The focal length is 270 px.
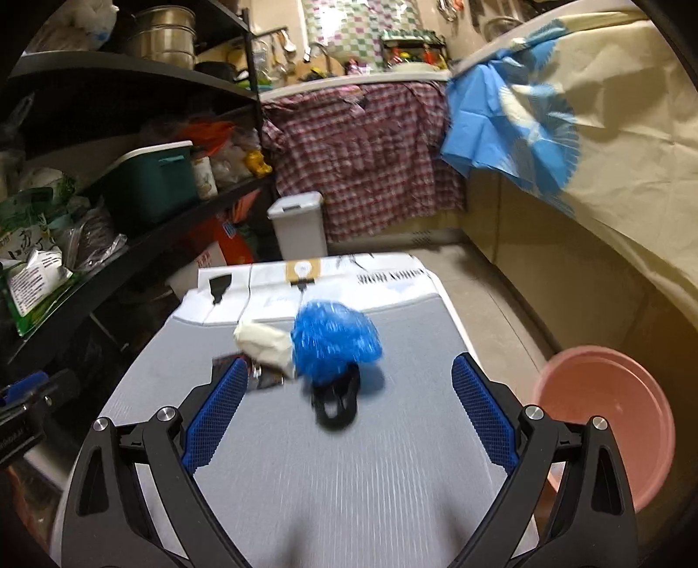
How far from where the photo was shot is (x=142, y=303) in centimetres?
47.6

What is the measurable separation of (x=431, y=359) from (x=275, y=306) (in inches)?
9.73

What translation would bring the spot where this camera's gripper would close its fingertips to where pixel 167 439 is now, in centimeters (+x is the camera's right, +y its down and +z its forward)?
(-5.2, 0.7, -7.6)

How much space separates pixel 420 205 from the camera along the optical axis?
1.10 m

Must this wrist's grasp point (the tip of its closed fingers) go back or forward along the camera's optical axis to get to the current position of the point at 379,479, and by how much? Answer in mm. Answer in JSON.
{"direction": "forward", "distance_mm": 39}

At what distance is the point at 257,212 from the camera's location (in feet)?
3.52

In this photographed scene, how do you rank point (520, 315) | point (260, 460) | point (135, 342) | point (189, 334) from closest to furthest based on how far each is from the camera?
1. point (260, 460)
2. point (189, 334)
3. point (135, 342)
4. point (520, 315)

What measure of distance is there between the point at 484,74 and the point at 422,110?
389 mm

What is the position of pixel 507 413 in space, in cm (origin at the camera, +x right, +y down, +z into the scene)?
(5.0, 4.0, 6.7)

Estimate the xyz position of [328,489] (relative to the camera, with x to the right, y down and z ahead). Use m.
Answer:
(-0.016, 0.159, 0.165)

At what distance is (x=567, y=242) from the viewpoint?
43.1 centimetres

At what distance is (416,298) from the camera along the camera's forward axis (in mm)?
360

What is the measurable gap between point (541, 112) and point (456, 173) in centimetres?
65.9

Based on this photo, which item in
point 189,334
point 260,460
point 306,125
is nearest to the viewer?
point 260,460

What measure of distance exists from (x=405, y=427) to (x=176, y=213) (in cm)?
59.8

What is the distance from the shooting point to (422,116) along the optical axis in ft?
2.95

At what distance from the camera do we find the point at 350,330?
0.805 feet

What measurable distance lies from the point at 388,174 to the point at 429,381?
3.242 ft

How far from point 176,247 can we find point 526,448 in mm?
763

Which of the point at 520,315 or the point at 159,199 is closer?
the point at 159,199

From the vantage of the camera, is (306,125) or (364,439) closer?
(364,439)

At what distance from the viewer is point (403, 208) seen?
3.667ft

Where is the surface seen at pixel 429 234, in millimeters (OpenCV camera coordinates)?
(382, -244, 1224)

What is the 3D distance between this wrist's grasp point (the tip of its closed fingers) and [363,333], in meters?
0.12

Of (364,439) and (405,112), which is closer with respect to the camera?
(364,439)

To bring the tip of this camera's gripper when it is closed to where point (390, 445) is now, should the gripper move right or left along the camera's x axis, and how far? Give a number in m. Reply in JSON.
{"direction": "right", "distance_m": 0.034}

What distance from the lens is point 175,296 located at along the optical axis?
514 mm
